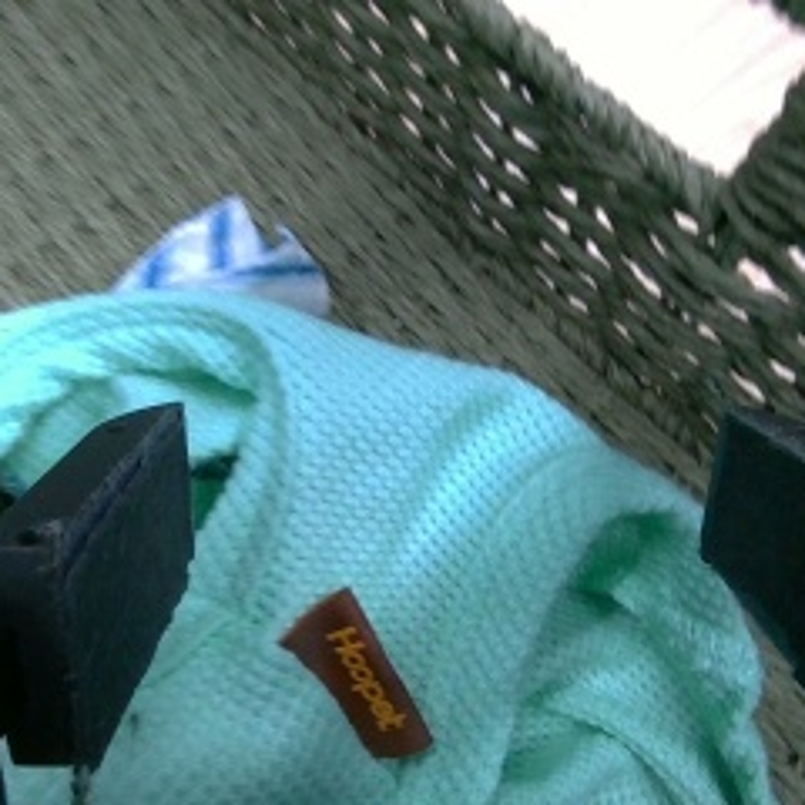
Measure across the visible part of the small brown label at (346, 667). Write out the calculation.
Physical size ~ 2.7 cm
Edges: (312, 610), (400, 757)
Size in pixels = sqrt((400 - 312)**2 + (757 - 610)**2) = 171 px
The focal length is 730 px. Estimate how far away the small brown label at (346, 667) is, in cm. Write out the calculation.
Distance = focal length * physical size / size in pixels = 730 * 2.7 / 171 = 11.5 cm
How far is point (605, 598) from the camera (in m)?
0.137
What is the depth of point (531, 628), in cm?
11.7
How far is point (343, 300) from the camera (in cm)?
18.2
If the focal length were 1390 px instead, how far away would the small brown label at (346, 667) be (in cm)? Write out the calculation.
Distance = focal length * physical size / size in pixels = 1390 * 2.7 / 171 = 21.9 cm
